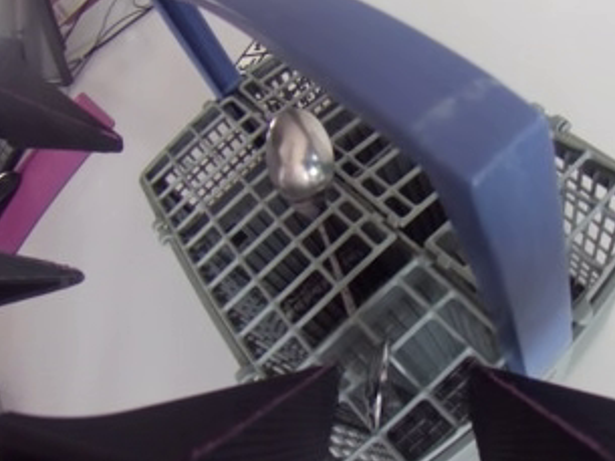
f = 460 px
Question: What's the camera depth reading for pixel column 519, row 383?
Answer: about 0.095 metres

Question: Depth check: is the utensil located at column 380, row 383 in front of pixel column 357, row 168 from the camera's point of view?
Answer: yes

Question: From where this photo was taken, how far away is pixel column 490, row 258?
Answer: about 0.068 metres

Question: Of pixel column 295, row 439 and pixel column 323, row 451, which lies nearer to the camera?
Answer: pixel column 295, row 439

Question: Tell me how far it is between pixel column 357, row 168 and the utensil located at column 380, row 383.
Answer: about 0.086 metres

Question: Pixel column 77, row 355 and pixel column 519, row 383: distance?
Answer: about 0.407 metres

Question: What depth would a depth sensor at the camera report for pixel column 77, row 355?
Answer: about 0.387 metres

